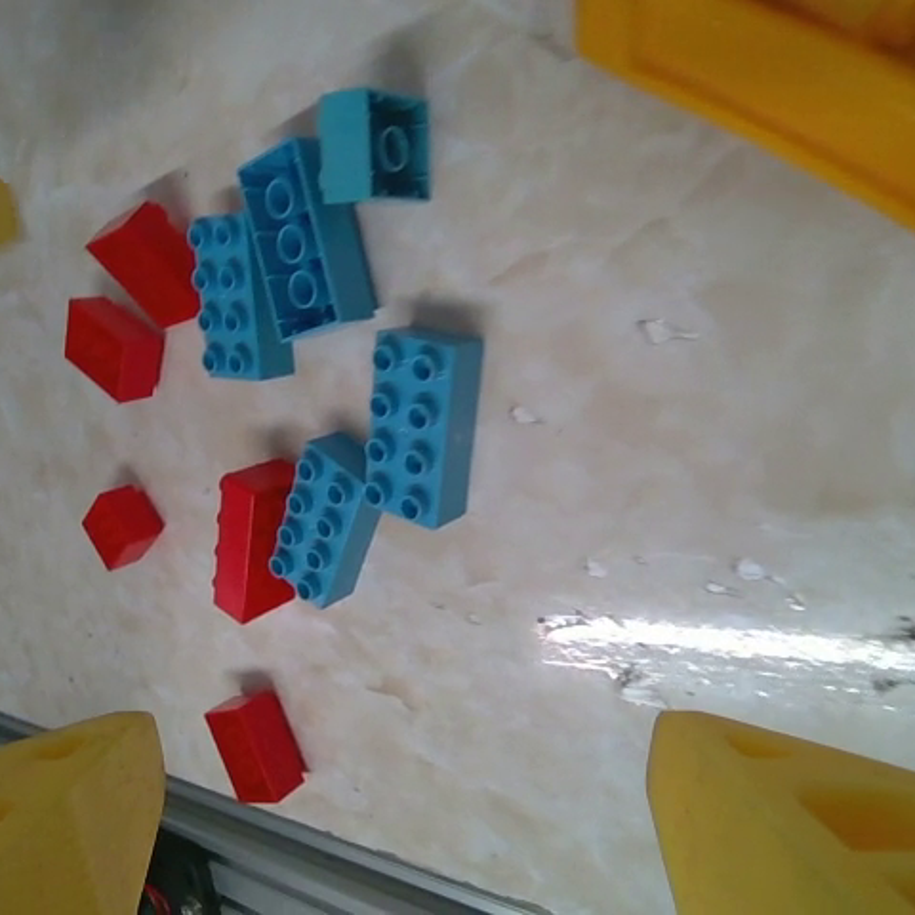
The blue brick at pixel (309, 239) lies ahead of the gripper tips, along the gripper axis, by 198 mm.
From the fingertips, the distance to the orange bin at pixel (877, 94) comes to 142 mm.
For the fingers to line up with the blue brick at pixel (309, 239), the hand should shift 31 mm to the left.
Viewed through the wrist-mounted camera, the blue brick at pixel (309, 239) is displaced vertically from the gripper's boresight by 30 mm up.
